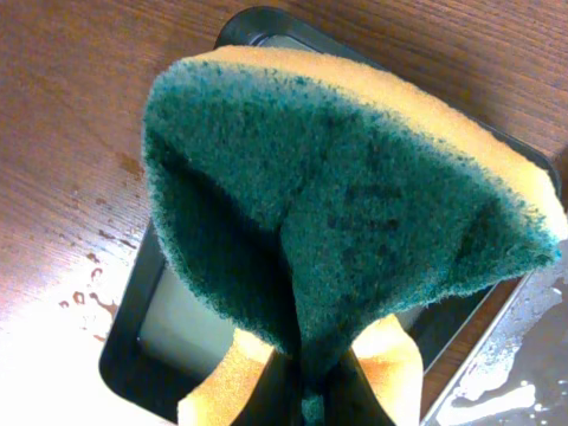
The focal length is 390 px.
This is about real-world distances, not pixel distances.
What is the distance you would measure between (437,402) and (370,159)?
0.897 feet

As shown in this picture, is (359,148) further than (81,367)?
No

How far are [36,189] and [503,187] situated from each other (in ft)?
1.020

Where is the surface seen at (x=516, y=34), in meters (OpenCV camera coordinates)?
(0.126, -0.097, 0.197)

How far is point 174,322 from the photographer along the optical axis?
29.5cm

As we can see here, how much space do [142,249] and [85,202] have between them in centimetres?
7.6

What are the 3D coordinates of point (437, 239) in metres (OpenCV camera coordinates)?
(0.027, 0.005, 0.066)

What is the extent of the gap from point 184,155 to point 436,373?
0.265 meters

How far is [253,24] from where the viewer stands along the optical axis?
7.69 inches

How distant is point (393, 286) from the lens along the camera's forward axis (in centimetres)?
7.1

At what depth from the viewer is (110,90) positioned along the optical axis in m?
0.253

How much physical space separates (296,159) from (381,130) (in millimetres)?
16

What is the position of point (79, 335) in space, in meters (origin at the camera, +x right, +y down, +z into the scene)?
(-0.163, 0.099, 0.322)

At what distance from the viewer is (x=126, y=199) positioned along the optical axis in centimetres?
27.5

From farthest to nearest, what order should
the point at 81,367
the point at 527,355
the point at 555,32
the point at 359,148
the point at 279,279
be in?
1. the point at 81,367
2. the point at 527,355
3. the point at 555,32
4. the point at 279,279
5. the point at 359,148

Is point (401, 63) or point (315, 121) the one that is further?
point (401, 63)

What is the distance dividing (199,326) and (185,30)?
20.2 cm

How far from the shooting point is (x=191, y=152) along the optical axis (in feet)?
0.233

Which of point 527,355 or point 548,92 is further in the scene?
point 527,355

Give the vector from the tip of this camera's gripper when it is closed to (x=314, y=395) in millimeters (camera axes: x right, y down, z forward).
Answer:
(-2, -4, -32)

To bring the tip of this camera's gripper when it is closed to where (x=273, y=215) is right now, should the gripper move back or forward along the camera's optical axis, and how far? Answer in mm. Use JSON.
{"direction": "back", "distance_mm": 18}

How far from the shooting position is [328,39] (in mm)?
192

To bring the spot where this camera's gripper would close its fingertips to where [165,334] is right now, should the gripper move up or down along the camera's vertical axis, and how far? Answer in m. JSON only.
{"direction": "down", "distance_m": 0.058}

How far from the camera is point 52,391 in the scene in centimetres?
34.9

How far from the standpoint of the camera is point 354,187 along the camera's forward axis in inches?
2.61

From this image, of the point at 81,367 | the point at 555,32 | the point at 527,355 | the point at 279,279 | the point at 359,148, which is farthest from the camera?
the point at 81,367

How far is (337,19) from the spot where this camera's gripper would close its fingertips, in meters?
0.187
